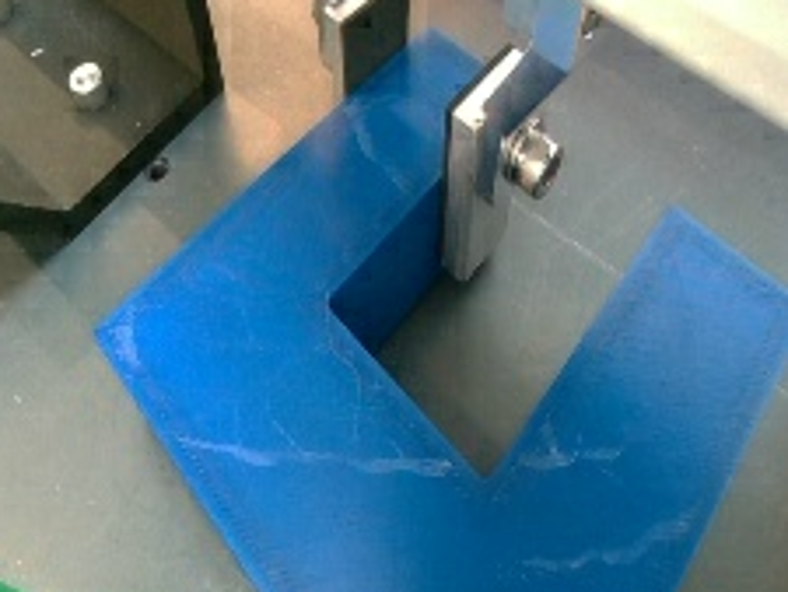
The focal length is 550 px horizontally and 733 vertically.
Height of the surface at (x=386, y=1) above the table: 0.040 meters.
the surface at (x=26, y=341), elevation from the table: 0.000 meters.
